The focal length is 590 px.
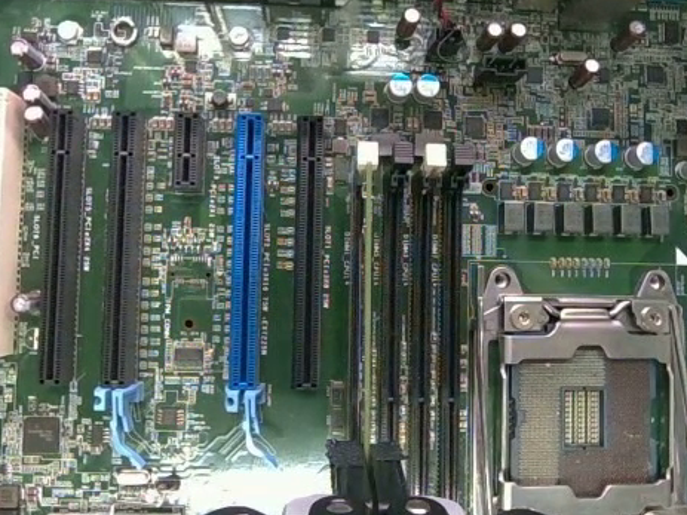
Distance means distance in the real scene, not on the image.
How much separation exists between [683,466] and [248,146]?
0.187 meters

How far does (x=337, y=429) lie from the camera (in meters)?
0.201

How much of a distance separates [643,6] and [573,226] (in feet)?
0.290

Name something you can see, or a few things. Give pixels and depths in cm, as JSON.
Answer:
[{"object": "green motherboard", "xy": [189, 399], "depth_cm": 19.9}, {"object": "empty processor socket", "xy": [591, 399], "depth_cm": 20.5}]

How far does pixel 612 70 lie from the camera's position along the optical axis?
213 millimetres

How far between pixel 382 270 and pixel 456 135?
0.055 m

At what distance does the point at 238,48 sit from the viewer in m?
0.204

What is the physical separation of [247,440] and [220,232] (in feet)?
0.230

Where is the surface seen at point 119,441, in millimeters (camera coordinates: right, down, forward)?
(-71, 58, 185)

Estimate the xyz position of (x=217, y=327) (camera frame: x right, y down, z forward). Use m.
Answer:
(-0.043, 0.024, 0.200)

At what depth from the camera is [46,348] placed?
0.191m

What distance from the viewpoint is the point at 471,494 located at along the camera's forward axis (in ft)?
0.663

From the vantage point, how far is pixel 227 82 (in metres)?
0.203

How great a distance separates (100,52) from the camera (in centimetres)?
20.1

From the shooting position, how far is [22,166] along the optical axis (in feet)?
0.642
